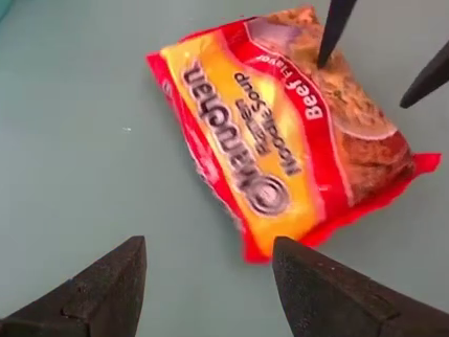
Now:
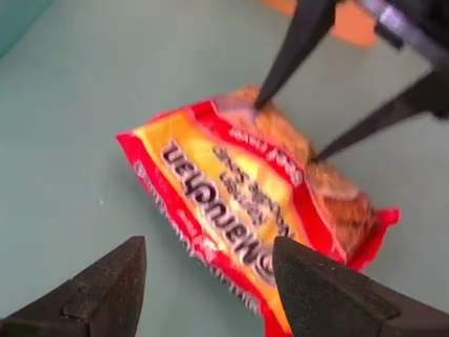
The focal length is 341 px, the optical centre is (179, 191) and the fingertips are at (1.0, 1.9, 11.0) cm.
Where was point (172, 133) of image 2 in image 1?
[197, 54]
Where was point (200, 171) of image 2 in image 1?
[217, 93]
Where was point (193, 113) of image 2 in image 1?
[223, 36]
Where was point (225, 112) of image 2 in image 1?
[257, 36]
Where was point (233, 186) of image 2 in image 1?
[248, 113]
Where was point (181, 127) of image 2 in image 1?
[208, 49]
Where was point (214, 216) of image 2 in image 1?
[223, 139]
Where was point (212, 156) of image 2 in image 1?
[233, 81]
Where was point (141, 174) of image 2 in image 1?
[168, 92]
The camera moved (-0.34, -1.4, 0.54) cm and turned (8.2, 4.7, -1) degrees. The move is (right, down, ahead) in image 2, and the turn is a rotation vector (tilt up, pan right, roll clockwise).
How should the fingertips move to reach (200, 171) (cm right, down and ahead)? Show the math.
Match in image 1: (217, 93)
Lens distortion: small
Without the rotation = (217, 93) rotated by (-8.2, -4.7, 1) degrees = (189, 145)
Shift in y = 145 - 171 = -26 px
Pixels from centre = 145 - 191 = -46 px
Depth = (focal length * move down - pixels from centre * move ahead) / shift = (341 * (-1.4) - (-46) * 0.54) / (-26) = (-477.4 - (-24.84)) / (-26) = -452.56 / (-26) = 17.4 cm
Right of the camera = (x - centre x) * depth / focal length = (200 - 179) * 17.4 / 341 = 1.1 cm
Down from the camera = (y - centre y) * depth / focal length = (171 - 191) * 17.4 / 341 = -1.0 cm
Offset = (right, down, depth) - fingertips = (1.1, -1.0, 17.4) - (1.0, 1.9, 11.0) = (0.1, -2.9, 6.4) cm
Would closing now pinch that exact spot? no
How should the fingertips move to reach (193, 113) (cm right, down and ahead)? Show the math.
Match in image 1: (223, 36)
Lens distortion: too large to triangulate
Depth by eye ~ 19.5 cm
Right of the camera = (x - centre x) * depth / focal length = (193 - 179) * 19.5 / 341 = 0.8 cm
Down from the camera = (y - centre y) * depth / focal length = (113 - 191) * 19.5 / 341 = -4.5 cm
Offset = (right, down, depth) - fingertips = (0.8, -4.5, 19.5) - (1.0, 1.9, 11.0) = (-0.2, -6.4, 8.5) cm
Would closing now pinch that exact spot? no
